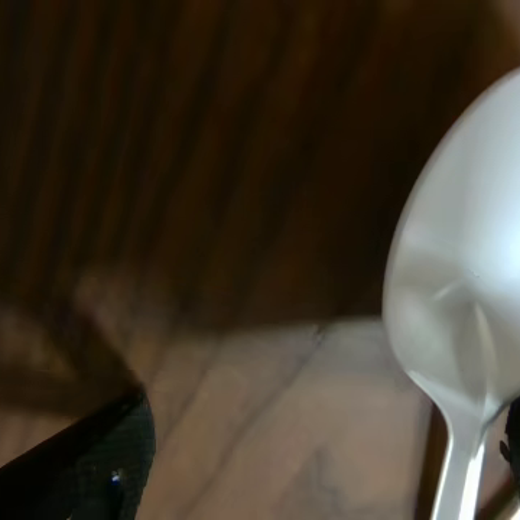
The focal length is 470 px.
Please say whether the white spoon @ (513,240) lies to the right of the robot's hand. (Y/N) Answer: Y
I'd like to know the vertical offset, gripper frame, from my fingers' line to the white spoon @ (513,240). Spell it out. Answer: four centimetres up
